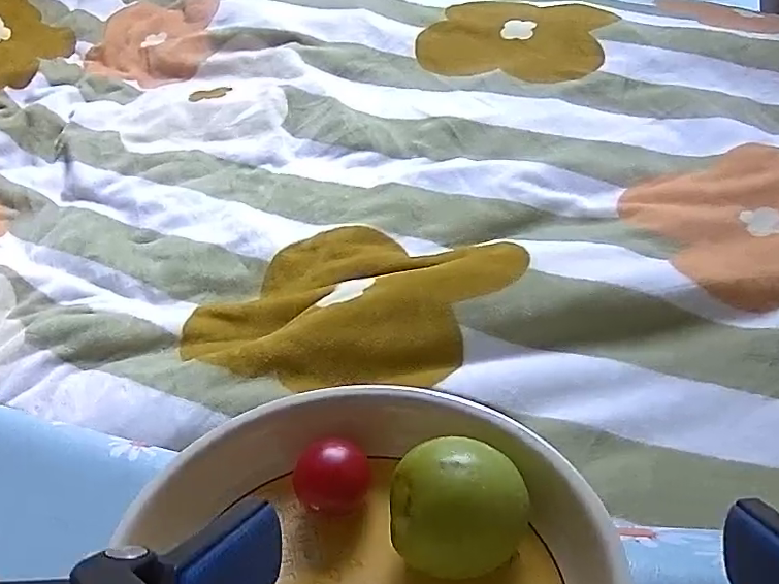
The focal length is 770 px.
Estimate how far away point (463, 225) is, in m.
0.748
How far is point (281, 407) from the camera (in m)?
0.314
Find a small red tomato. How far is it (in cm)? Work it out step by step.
Position in the image: (331, 475)
Endpoints: (323, 514), (342, 438)
Apparent span = sqrt((342 - 323)**2 + (514 - 438)**2) = 78 px
Real span ~ 3.1 cm
Distance from the camera = focal length * real span / apparent span = 770 * 3.1 / 78 = 30.6 cm
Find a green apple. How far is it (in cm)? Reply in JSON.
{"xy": [460, 506], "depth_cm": 26.7}
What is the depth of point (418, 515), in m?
0.269
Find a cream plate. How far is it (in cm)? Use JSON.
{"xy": [608, 571], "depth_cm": 26.0}
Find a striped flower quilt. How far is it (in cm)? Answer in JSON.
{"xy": [489, 189], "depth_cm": 78.6}
